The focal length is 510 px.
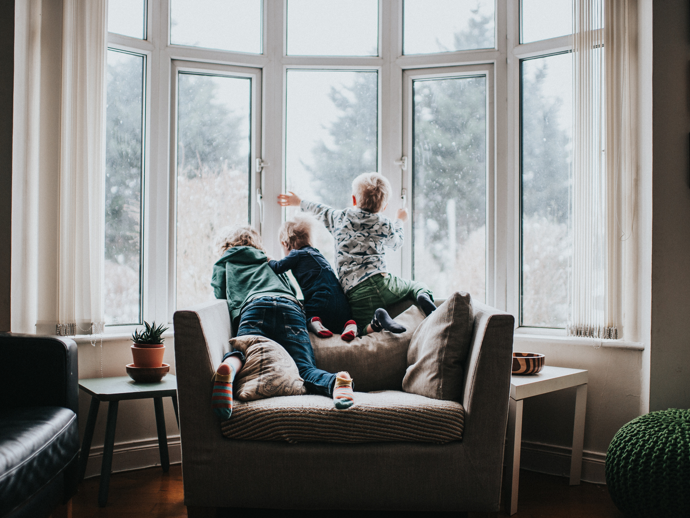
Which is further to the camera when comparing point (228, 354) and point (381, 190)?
point (381, 190)

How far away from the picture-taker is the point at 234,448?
5.38 feet

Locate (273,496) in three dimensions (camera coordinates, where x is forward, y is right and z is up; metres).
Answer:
(1.65, -0.23, -0.78)

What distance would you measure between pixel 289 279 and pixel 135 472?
45.7 inches

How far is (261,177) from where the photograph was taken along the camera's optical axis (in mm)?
2788

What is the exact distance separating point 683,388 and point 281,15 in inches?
105

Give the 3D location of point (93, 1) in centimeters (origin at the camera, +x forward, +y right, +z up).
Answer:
(230, -116, 119)

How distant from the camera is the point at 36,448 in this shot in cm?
130

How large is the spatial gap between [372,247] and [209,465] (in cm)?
129

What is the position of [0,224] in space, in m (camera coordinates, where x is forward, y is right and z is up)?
(2.06, -1.43, 0.14)

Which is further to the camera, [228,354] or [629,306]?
[629,306]

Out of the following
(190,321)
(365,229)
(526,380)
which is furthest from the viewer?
(365,229)

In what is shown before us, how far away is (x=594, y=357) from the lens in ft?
7.85

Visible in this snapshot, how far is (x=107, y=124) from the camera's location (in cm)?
251

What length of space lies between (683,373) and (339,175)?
1.86 metres

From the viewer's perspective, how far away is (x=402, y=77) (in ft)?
9.35

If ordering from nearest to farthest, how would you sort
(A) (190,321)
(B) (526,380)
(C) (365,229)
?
1. (A) (190,321)
2. (B) (526,380)
3. (C) (365,229)

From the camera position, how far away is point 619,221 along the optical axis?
2340 mm

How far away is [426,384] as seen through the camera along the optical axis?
186cm

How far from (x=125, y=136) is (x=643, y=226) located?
2.50m

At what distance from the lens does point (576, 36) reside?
2.44 m

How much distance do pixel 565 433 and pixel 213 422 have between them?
5.62 ft

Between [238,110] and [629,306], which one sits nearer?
[629,306]
